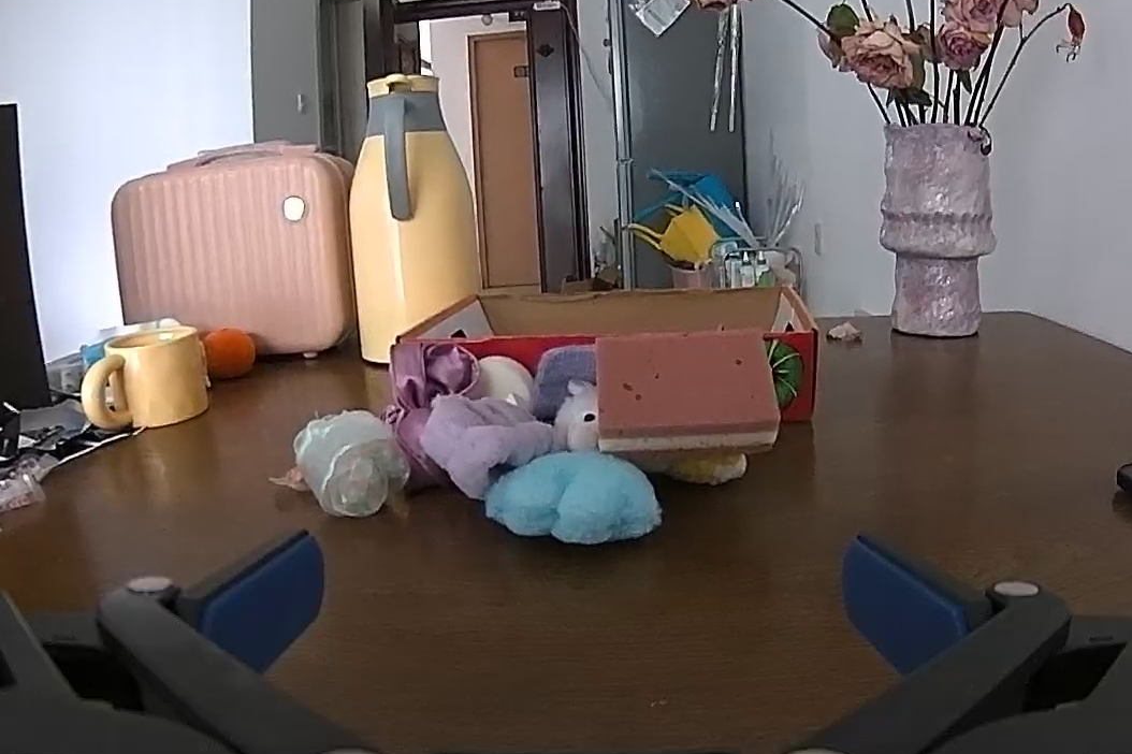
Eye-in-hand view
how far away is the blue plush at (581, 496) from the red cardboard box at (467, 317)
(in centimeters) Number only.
42.4
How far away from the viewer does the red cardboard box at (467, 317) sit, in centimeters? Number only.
80.1
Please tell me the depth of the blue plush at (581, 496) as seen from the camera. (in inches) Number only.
16.0
